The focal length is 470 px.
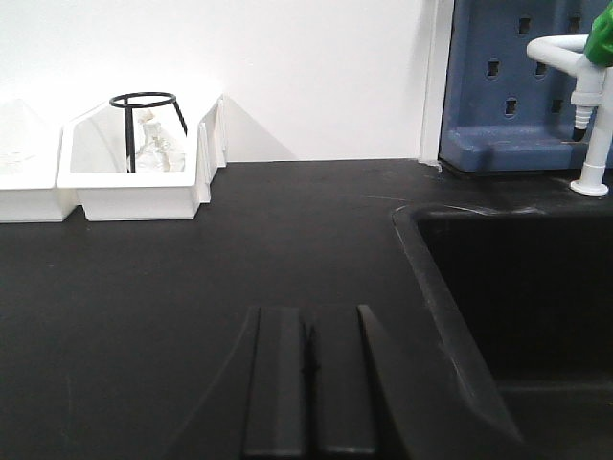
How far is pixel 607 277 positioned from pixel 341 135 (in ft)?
1.365

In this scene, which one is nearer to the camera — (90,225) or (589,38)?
(589,38)

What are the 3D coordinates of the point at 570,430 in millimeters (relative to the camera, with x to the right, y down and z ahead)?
(350, 287, 631)

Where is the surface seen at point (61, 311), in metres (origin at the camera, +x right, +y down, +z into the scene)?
(-0.213, 0.085, 0.417)

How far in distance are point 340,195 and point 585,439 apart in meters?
0.451

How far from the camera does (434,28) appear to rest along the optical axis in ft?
2.247

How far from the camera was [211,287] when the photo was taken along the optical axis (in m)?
0.448

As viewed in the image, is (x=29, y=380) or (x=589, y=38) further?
(x=589, y=38)

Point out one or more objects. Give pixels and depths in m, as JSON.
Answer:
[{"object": "white faucet", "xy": [584, 106], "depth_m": 0.425}, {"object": "blue pegboard", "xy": [508, 86], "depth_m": 0.698}, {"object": "black sink", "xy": [517, 288], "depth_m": 0.619}]

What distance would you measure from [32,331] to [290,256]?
0.240 meters

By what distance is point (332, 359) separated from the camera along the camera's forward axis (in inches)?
3.65

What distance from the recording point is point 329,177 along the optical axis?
0.698 metres

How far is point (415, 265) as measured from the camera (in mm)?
474

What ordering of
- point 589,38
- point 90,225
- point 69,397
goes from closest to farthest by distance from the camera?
point 69,397
point 589,38
point 90,225

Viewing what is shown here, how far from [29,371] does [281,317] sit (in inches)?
13.07

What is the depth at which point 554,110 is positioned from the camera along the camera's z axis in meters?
0.715

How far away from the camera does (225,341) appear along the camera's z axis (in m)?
0.377

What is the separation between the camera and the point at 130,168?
587 millimetres
